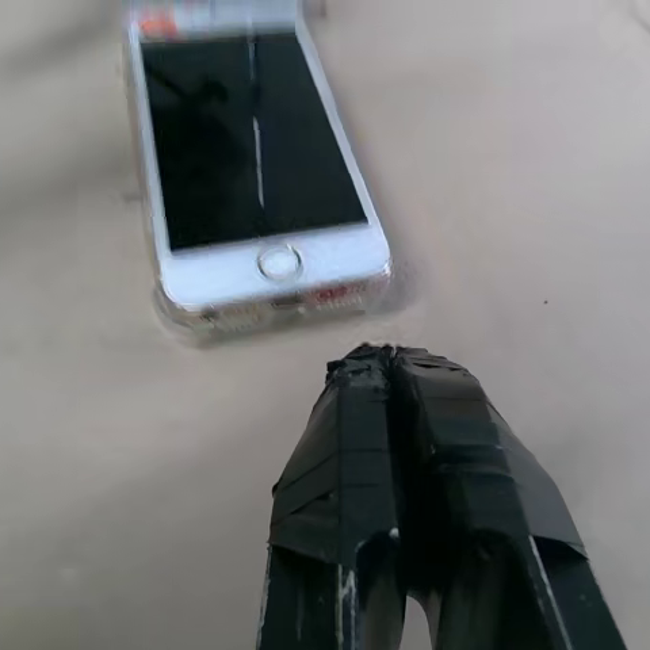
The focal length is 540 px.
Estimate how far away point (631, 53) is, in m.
0.216
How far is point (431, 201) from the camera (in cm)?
16.6
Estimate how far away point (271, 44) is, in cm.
18.4
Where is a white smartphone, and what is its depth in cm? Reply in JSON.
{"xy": [267, 237], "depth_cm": 14.4}
